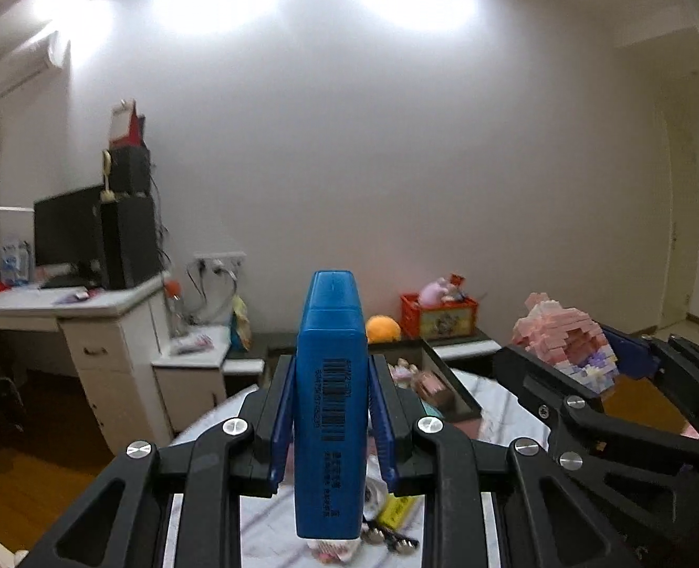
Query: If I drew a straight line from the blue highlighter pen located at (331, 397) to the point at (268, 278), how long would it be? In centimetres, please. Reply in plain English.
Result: The distance separating the blue highlighter pen located at (331, 397) and the point at (268, 278) is roughly 140.2 centimetres.
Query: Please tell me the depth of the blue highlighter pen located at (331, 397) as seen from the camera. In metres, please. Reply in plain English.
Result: From the viewpoint of this photo, the blue highlighter pen located at (331, 397) is 0.100 metres away.
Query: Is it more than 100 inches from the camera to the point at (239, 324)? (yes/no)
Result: no
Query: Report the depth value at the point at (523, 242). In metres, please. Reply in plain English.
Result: Measured from the camera, the point at (523, 242) is 1.608 metres away.
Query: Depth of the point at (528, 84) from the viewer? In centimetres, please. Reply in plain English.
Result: Measured from the camera, the point at (528, 84) is 140.5 centimetres away.
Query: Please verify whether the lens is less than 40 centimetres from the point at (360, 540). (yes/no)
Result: yes
